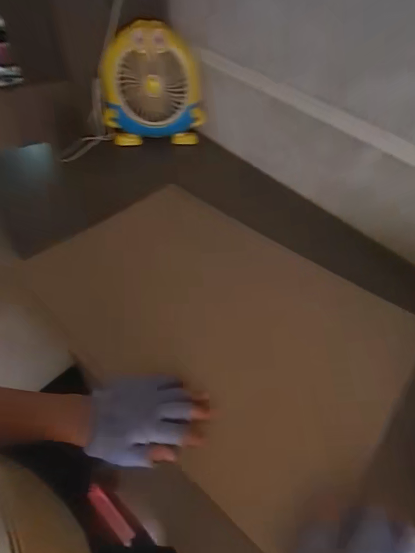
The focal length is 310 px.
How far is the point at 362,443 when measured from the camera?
0.56 m

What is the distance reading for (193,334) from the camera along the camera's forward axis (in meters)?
0.60

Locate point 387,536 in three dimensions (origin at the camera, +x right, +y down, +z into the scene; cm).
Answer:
(15.5, 22.3, 27.0)

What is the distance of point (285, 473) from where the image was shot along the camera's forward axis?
1.897ft

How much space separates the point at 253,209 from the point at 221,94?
329mm

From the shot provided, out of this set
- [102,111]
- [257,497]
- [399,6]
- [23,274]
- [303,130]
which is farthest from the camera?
[23,274]

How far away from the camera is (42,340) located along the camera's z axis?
1.44m

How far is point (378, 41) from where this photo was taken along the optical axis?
485 millimetres

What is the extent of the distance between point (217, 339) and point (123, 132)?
25.39 inches

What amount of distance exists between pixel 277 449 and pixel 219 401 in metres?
0.14

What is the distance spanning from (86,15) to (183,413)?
919mm

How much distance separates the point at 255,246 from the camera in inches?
22.21

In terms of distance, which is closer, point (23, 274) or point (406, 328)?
point (406, 328)

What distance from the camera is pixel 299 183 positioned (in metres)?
0.93

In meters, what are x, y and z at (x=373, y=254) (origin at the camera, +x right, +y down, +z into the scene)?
(0.352, -0.047, 0.664)

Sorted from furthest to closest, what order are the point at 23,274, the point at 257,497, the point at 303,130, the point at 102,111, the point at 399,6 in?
the point at 23,274
the point at 102,111
the point at 303,130
the point at 257,497
the point at 399,6

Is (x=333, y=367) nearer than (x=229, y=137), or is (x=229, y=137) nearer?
(x=333, y=367)

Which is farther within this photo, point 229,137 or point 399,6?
point 229,137

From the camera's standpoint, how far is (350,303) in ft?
1.75

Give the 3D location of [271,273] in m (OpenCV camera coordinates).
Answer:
(0.104, -0.005, 0.510)

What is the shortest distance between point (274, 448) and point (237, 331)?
0.772 feet

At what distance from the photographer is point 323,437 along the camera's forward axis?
1.894ft

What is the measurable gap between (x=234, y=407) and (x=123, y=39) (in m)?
0.86
